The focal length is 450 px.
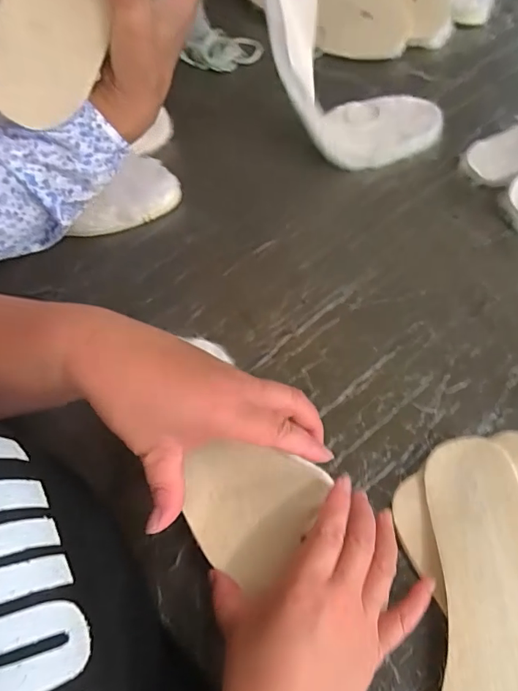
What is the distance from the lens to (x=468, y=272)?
1.414ft

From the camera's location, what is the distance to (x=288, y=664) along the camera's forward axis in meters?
0.210

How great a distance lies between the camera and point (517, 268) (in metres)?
0.421

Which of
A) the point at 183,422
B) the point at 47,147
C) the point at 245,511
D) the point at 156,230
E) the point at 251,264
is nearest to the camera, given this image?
the point at 183,422

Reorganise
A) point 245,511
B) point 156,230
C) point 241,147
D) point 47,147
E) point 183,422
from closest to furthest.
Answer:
1. point 183,422
2. point 245,511
3. point 47,147
4. point 156,230
5. point 241,147

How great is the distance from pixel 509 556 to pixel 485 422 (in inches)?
4.63

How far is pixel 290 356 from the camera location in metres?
0.416

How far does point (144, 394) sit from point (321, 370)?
17.7 cm

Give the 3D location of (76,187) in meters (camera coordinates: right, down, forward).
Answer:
(-0.134, -0.114, 0.419)

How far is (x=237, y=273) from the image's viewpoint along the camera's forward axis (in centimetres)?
48.3

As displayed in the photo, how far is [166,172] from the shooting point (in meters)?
0.570

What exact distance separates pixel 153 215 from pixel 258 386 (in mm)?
323

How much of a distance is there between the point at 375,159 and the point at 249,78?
24.2 cm

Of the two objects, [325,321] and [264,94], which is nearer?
[325,321]

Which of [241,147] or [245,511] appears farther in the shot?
[241,147]

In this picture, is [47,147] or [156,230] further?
[156,230]

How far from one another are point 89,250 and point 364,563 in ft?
1.440

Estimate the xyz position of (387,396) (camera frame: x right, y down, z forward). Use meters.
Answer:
(0.113, 0.048, 0.372)

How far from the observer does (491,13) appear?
0.657 meters

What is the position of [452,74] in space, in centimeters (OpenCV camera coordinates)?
(25.8, -33.9, 61.5)

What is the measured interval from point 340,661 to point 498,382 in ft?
0.840

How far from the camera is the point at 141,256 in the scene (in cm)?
52.4

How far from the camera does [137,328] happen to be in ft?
0.986
